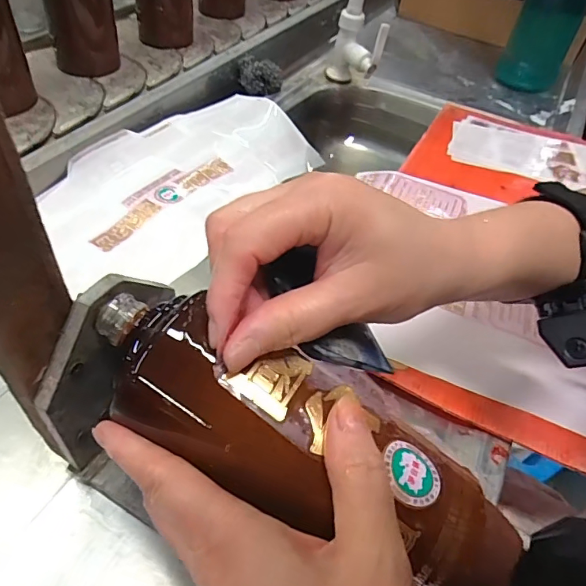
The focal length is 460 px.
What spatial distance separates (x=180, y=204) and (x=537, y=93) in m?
0.63

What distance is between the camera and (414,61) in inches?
31.79

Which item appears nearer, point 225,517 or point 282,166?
point 225,517

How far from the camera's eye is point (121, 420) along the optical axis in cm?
20.2

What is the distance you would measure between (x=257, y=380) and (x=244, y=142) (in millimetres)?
435

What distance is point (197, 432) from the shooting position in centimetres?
19.8

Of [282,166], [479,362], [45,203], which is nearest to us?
[479,362]

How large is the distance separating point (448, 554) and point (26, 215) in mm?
213

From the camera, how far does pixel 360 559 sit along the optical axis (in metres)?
0.15

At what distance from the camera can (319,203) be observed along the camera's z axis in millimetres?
184

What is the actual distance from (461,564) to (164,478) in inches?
4.86

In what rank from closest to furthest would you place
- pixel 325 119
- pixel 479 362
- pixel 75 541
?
pixel 75 541, pixel 479 362, pixel 325 119

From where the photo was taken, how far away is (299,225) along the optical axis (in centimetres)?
18.2

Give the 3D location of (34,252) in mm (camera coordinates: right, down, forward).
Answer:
(-106, -17, 182)

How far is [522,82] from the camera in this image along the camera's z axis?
77.6 cm

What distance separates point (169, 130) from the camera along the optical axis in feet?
1.74

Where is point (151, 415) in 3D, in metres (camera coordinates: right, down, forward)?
(-0.063, 0.054, 0.201)

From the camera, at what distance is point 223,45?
67.5 centimetres

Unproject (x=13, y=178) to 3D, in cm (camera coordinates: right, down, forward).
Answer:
(-10.2, -4.2, 16.1)

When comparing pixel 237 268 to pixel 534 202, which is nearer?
pixel 237 268

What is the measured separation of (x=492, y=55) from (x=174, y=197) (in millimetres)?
686

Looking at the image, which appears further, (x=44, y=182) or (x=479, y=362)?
(x=44, y=182)

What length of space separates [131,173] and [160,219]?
0.273 ft
